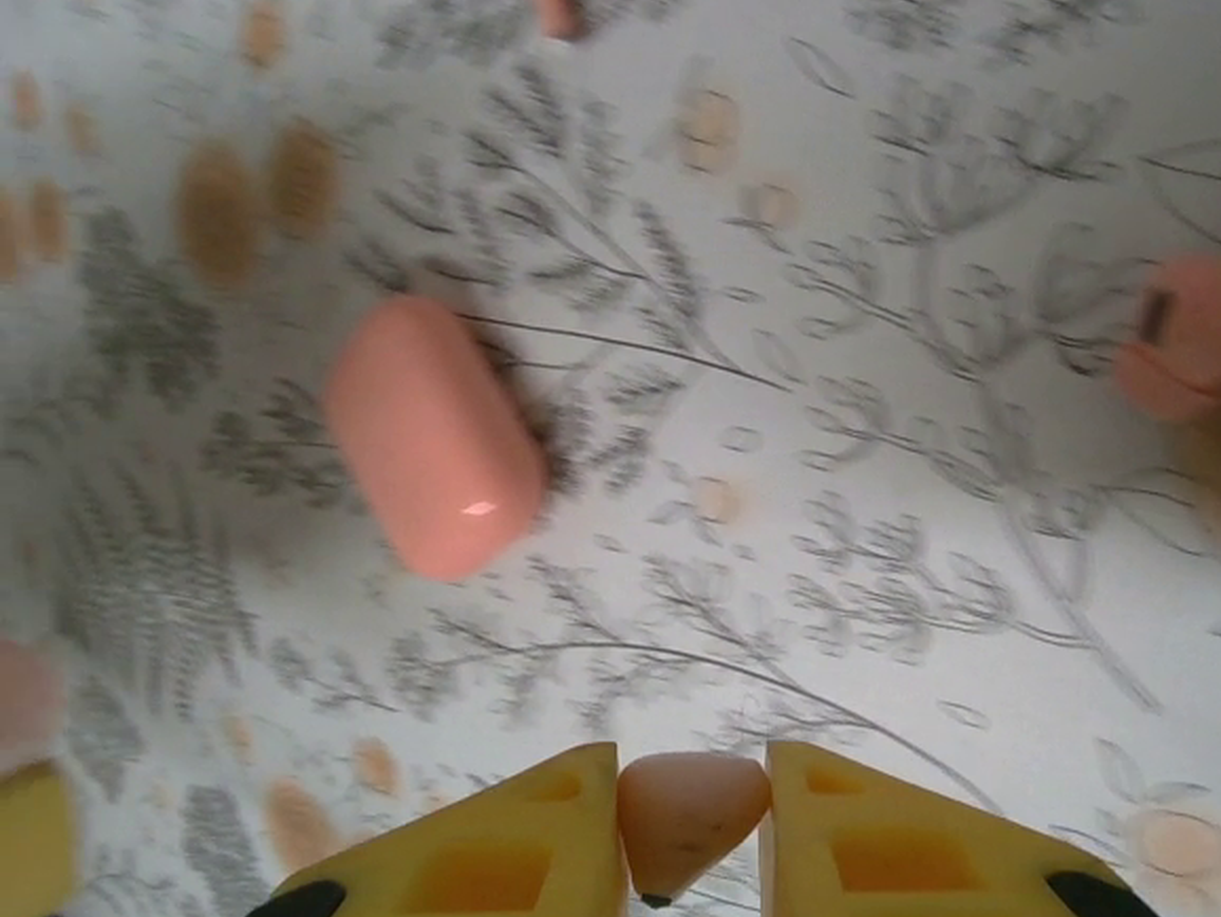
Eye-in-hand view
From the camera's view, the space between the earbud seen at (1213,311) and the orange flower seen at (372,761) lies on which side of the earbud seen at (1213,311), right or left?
Left

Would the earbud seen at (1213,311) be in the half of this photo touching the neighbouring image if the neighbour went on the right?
Yes

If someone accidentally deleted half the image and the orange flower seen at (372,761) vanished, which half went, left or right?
Left

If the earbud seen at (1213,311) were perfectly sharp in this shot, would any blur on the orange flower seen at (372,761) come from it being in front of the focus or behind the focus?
Behind the focus

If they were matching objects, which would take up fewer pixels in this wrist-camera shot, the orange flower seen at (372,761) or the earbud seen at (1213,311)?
The orange flower

